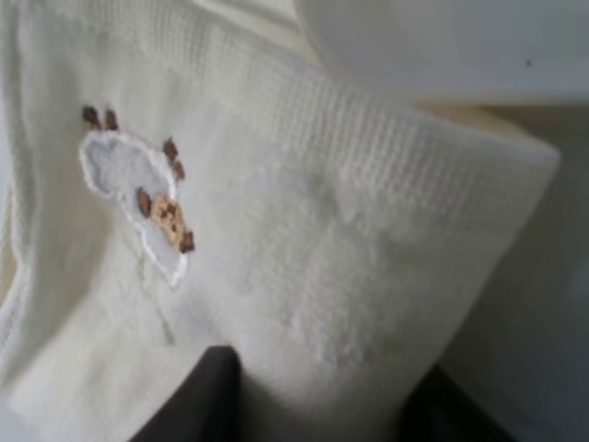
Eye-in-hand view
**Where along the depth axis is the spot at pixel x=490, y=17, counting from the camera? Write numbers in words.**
ten centimetres

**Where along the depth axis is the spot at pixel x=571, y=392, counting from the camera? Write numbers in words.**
ten centimetres

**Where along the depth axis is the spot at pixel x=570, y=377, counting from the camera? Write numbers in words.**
ten centimetres

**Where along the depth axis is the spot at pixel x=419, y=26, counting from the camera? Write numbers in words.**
twelve centimetres

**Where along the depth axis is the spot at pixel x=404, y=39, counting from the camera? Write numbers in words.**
twelve centimetres

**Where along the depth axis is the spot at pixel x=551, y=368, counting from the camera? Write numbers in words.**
ten centimetres

